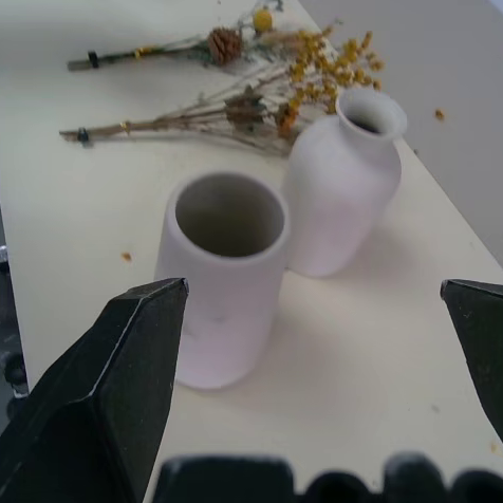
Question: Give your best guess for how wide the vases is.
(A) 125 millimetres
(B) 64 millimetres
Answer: (B)

